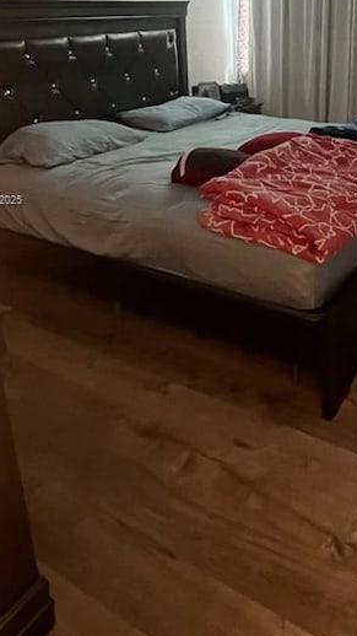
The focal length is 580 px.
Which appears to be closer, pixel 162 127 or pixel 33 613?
pixel 33 613

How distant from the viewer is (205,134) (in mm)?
3488

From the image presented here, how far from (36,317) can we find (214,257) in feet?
3.84

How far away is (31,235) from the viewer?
2.82 meters

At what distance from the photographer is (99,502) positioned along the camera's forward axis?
197cm

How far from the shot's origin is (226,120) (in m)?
3.86

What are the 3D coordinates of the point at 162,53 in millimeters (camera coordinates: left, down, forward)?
(125, -1916, 3912)

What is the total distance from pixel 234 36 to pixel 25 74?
248 cm

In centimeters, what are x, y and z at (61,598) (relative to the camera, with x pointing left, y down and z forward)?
(28, 69, 171)

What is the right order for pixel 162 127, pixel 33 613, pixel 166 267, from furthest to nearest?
pixel 162 127 > pixel 166 267 > pixel 33 613

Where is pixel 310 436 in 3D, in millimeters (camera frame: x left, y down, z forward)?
(-472, 392, 2090)

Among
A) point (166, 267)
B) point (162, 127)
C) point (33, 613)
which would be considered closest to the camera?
point (33, 613)

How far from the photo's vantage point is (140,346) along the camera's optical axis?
8.71 ft

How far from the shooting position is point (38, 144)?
2.88 metres

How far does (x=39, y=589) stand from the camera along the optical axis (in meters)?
1.57

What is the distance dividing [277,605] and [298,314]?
0.83 meters

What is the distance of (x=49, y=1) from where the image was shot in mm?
3110

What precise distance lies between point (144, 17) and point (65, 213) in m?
1.99

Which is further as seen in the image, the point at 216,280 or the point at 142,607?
the point at 216,280

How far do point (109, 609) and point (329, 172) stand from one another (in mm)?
1732

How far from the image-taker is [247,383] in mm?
2369

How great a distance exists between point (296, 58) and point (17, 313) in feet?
10.2

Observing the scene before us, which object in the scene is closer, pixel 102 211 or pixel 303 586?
pixel 303 586
